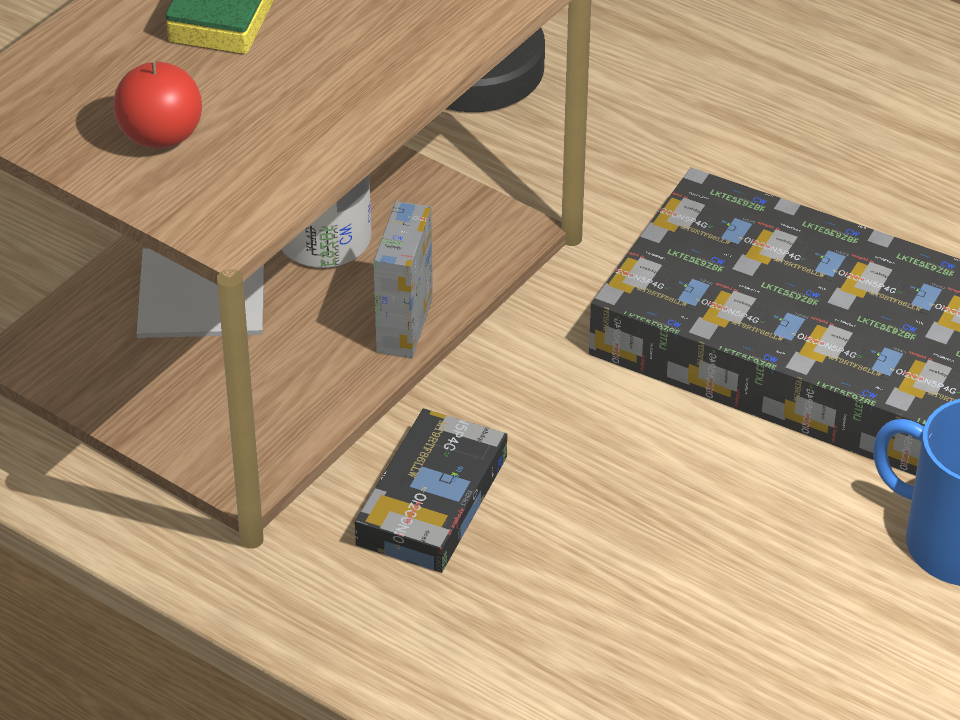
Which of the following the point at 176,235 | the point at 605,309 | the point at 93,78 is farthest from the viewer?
the point at 605,309

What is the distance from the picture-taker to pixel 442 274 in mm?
2140

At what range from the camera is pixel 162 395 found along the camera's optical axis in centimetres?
204.6

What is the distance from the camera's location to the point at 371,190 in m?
2.21

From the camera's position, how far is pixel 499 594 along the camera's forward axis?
1.93 metres

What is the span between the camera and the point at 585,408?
2055 millimetres

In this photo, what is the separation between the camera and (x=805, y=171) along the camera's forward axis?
7.373 feet

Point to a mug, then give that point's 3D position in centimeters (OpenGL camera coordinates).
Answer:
(930, 489), at (31.0, -8.9, -189.2)

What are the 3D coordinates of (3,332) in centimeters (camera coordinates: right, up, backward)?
(-36.2, 2.1, -209.3)

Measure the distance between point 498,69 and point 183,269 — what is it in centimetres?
33.4

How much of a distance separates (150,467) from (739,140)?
0.59 meters

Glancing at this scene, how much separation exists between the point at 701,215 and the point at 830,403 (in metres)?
0.21

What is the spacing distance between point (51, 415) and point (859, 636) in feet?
2.01

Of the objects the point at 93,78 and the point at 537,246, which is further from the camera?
the point at 537,246

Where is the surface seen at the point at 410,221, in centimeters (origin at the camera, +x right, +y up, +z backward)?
(-5.2, 10.3, -204.0)

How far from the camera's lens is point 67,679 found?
2.83 m

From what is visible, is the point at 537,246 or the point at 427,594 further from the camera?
the point at 537,246

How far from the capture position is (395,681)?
187.0 cm
